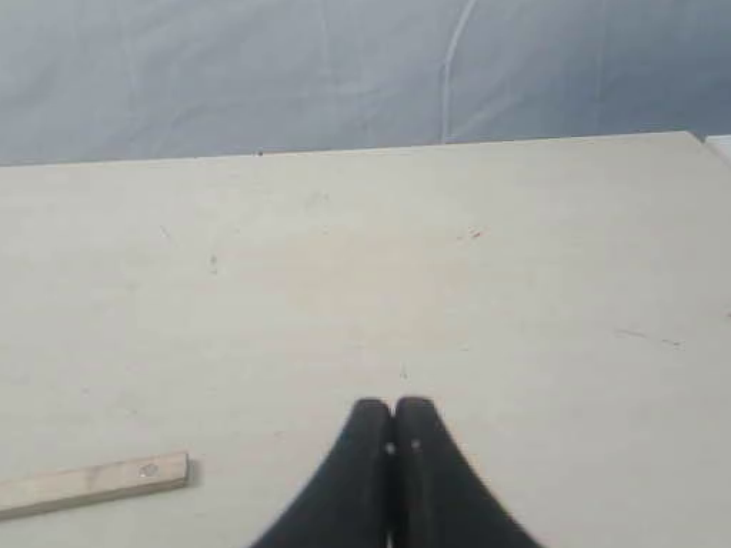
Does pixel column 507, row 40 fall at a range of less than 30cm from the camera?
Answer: no
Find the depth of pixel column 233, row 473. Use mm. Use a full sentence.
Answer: Measured from the camera, pixel column 233, row 473 is 355mm away.
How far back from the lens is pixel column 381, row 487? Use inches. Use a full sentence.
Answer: Pixel column 381, row 487 appears at a camera distance of 3.5in.
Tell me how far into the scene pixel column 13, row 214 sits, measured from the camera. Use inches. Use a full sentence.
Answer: Measured from the camera, pixel column 13, row 214 is 23.0in away.
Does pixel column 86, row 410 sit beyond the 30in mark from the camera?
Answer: no
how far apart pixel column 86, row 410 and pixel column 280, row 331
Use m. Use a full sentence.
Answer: A string stretched from pixel column 86, row 410 to pixel column 280, row 331 would measure 0.117m.
